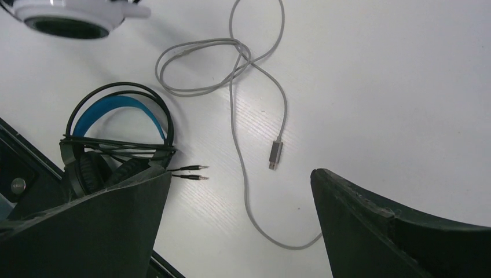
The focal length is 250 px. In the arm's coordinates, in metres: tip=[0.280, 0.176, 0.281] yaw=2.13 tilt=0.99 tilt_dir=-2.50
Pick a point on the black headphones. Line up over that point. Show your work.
Black headphones: at (89, 176)
Spot straight below the gripper: (263, 167)
Offset right in the image ~ -0.249 m
Offset up in the image ~ -0.014 m
Image right, in the arm's axes = (cos(yaw), sin(yaw)) = (cos(2.13), sin(2.13)) = (-0.531, 0.848)
Image up, in the arm's axes = (-sin(yaw), cos(yaw)) = (-0.848, -0.531)
Move = offset right * image right + offset up * image up = -0.249 * (-0.531, 0.848) + (-0.014) * (-0.848, -0.531) = (0.144, -0.204) m
Target = tip + move = (0.280, 0.176) + (0.144, -0.204) = (0.424, -0.028) m
Length of the move = sqrt(0.144**2 + (-0.204)**2) = 0.250 m
Lined up before moving (within 0.02 m)? 0.250 >= 0.02, so no
